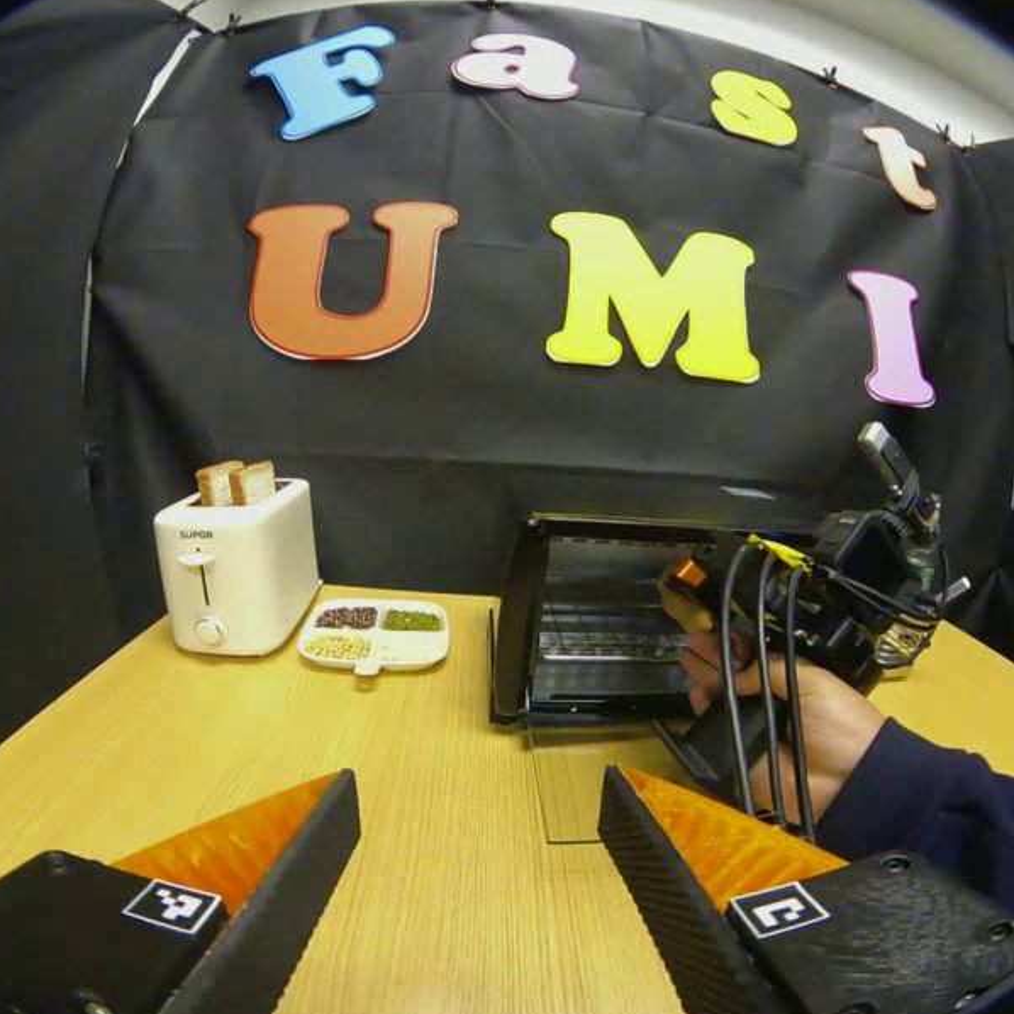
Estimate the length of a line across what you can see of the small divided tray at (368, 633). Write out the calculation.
Actual size ≈ 14.4 cm
Opposite edges: (300, 637), (448, 637)
Size in the image = 448 − 300 = 148 px
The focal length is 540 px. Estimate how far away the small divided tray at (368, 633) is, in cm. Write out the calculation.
Depth = focal length × actual size / size in the image = 540 × 14.4 / 148 = 52.5 cm
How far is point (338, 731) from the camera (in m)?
0.375
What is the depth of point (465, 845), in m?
0.273
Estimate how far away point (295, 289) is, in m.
0.644
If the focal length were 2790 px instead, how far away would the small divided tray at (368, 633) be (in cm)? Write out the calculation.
Depth = focal length × actual size / size in the image = 2790 × 14.4 / 148 = 271.5 cm
